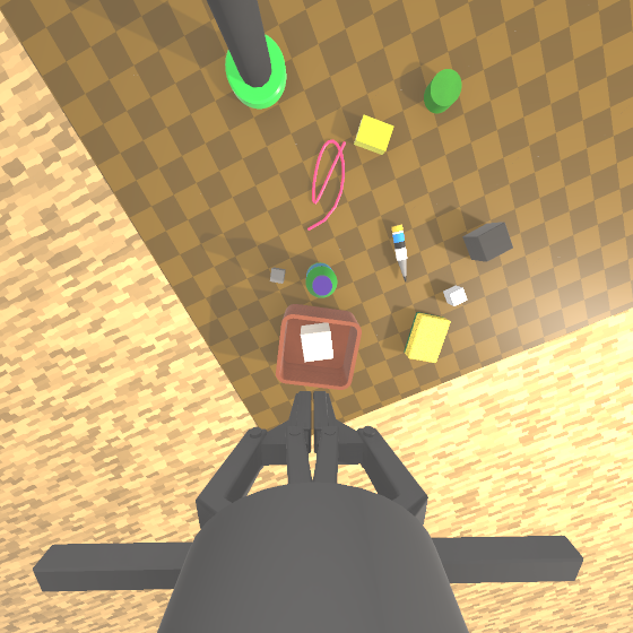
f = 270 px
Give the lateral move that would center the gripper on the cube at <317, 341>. Right by 9mm.
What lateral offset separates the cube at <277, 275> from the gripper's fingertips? Left by 62mm.
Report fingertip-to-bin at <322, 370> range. 419mm.
